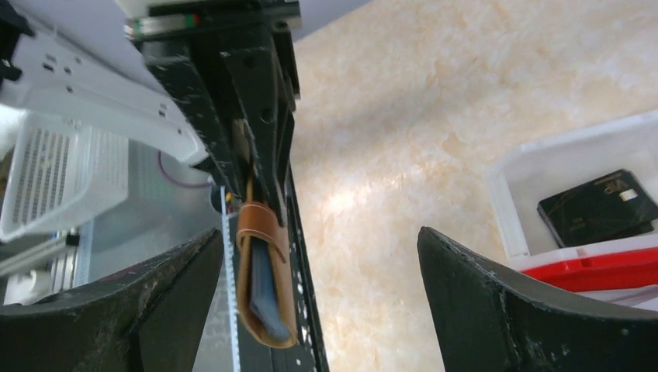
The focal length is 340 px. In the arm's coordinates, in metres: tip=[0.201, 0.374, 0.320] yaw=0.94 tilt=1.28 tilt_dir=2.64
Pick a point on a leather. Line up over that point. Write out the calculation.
Leather: at (257, 218)
Going straight down, the gripper lands at: (418, 291)
Gap right in the image ≈ -0.047 m
Gap up in the image ≈ 0.017 m
Image right, in the arm's axes = (cos(yaw), sin(yaw)) = (cos(0.94), sin(0.94)) = (0.590, 0.808)
Image up, in the arm's axes = (-sin(yaw), cos(yaw)) = (-0.808, 0.590)
Move = gap right · image right + gap up · image up = -0.047 · (0.590, 0.808) + 0.017 · (-0.808, 0.590) = (-0.041, -0.028) m
Goal = tip + move = (0.201, 0.374) + (-0.041, -0.028) = (0.160, 0.346) m
Length of the move = √((-0.041)² + (-0.028)²) = 0.050 m
Lined up before the move (within 0.02 m)? 0.050 ≥ 0.02, so no
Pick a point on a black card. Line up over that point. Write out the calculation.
Black card: at (604, 211)
Going straight down, the gripper lands at: (418, 291)
Gap right in the image ≈ 0.197 m
Gap up in the image ≈ 0.067 m
Image right, in the arm's axes = (cos(yaw), sin(yaw)) = (cos(0.94), sin(0.94)) = (0.590, 0.808)
Image up, in the arm's axes = (-sin(yaw), cos(yaw)) = (-0.808, 0.590)
Move = gap right · image right + gap up · image up = 0.197 · (0.590, 0.808) + 0.067 · (-0.808, 0.590) = (0.062, 0.199) m
Goal = tip + move = (0.201, 0.374) + (0.062, 0.199) = (0.263, 0.573) m
Length of the move = √(0.062² + 0.199²) = 0.208 m
Lined up before the move (within 0.02 m)? 0.208 ≥ 0.02, so no
